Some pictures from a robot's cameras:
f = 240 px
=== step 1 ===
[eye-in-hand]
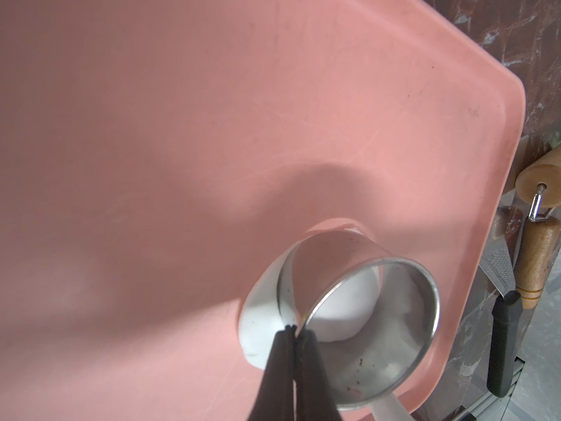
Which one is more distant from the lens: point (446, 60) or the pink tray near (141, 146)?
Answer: point (446, 60)
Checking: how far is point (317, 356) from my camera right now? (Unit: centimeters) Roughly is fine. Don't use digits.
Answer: eight centimetres
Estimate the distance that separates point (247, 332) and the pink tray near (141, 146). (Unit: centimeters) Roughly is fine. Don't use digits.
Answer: nine centimetres
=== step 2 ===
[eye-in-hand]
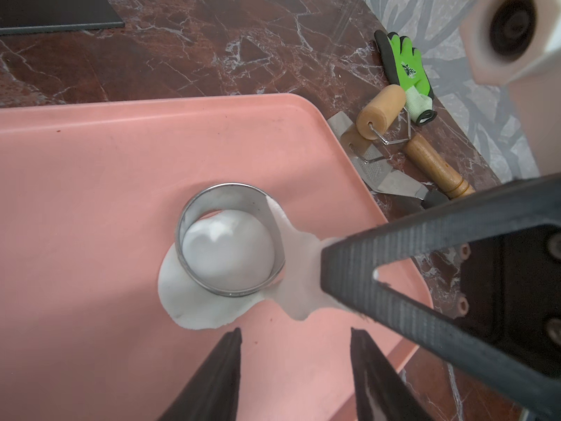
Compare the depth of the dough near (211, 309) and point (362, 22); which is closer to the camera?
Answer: the dough near (211, 309)
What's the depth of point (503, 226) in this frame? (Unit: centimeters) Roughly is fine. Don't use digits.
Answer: six centimetres
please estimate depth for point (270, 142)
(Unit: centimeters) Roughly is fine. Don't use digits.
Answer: twenty-four centimetres
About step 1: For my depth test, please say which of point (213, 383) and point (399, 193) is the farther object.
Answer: point (399, 193)
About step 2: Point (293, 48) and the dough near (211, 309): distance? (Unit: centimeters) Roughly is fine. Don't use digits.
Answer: thirty-four centimetres
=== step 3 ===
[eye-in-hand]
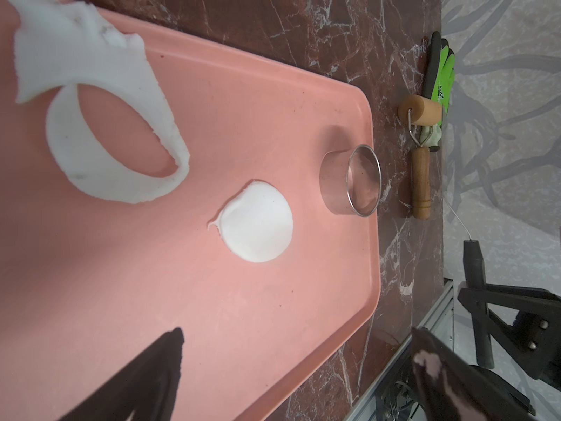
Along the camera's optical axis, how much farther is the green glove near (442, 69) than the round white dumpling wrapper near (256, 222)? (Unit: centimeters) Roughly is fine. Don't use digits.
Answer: twenty-five centimetres
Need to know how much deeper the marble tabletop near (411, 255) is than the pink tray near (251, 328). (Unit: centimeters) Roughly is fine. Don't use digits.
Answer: twenty-two centimetres
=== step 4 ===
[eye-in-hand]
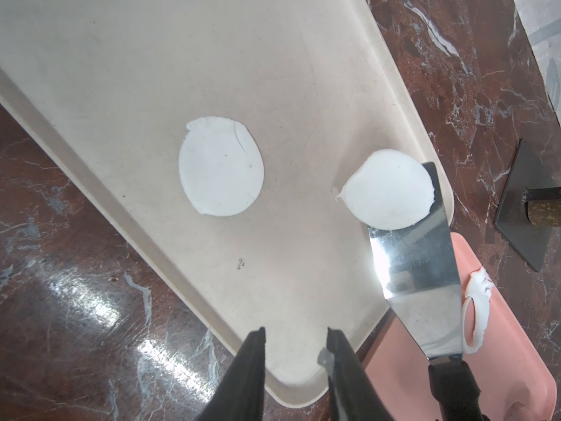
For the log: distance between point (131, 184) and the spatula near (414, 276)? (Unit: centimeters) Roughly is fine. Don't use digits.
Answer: twenty-two centimetres
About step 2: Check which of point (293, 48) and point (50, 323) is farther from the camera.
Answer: point (293, 48)
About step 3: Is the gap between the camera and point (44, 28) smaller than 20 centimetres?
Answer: yes
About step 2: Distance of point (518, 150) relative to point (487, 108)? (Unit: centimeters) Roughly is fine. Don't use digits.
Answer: ten centimetres
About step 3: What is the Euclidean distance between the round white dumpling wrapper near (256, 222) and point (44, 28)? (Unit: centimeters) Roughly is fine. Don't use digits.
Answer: fifteen centimetres
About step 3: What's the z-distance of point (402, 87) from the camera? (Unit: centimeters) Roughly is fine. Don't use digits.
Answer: thirty-seven centimetres
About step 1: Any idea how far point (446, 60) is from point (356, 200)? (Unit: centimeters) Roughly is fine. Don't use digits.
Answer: nine centimetres
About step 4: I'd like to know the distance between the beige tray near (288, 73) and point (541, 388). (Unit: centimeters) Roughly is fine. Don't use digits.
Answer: fifty-seven centimetres
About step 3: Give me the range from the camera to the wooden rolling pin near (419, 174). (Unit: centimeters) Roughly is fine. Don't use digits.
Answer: thirty-nine centimetres
